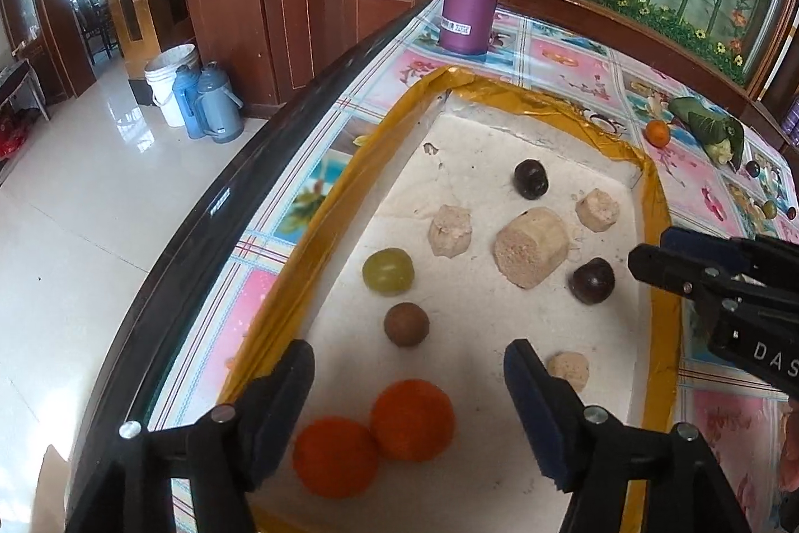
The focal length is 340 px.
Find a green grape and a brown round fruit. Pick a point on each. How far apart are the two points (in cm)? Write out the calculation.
Green grape: pixel (388, 269), depth: about 16.4 cm
Brown round fruit: pixel (406, 324), depth: about 15.0 cm
Offset across the image: about 2.5 cm
Depth offset = 16.4 - 15.0 = 1.4 cm
Straight-line distance = sqrt(offset across the image^2 + depth offset^2) = sqrt(2.5^2 + 1.4^2) = 2.9 cm
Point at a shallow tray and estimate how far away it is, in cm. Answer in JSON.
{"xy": [657, 216], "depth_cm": 18.8}
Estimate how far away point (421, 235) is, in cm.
19.9
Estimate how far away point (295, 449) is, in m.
0.11
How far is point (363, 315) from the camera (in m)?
0.17
